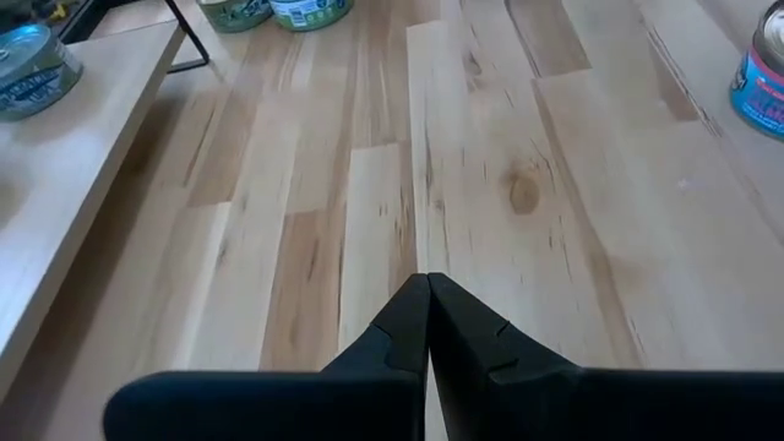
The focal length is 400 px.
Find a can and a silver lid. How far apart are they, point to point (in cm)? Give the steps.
Can: pixel (39, 66), depth ≈ 31.6 cm
Silver lid: pixel (22, 42), depth ≈ 31.9 cm
Gap in the image plane ≈ 2.6 cm
Depth gap = 31.9 − 31.6 = 0.3 cm
Distance = √(gap in the image plane² + depth gap²) = √(2.6² + 0.3²) = 2.6 cm
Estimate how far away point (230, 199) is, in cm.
28.4
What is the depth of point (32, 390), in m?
0.231
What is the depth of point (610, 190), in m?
0.223
